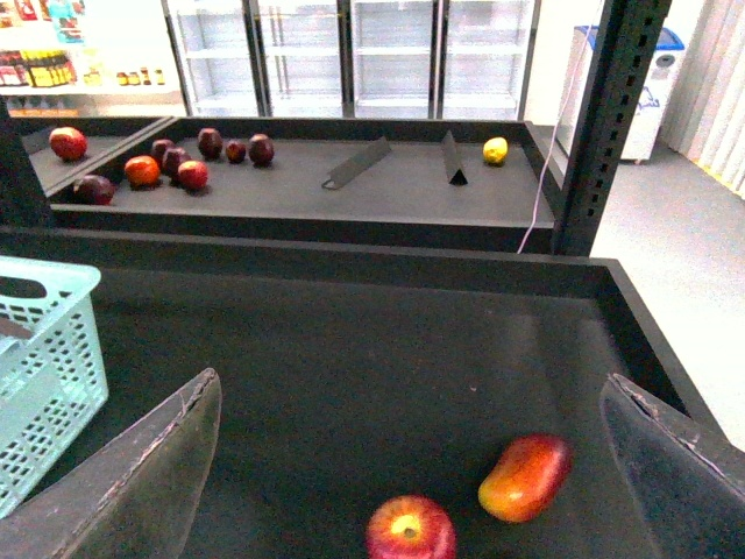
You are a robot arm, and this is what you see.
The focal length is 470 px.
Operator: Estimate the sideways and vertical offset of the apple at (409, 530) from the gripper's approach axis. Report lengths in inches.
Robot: 0.9 in to the right, then 12.6 in down
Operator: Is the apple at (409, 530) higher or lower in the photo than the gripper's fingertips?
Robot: lower
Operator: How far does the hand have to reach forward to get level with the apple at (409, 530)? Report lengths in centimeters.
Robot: 16.7 cm
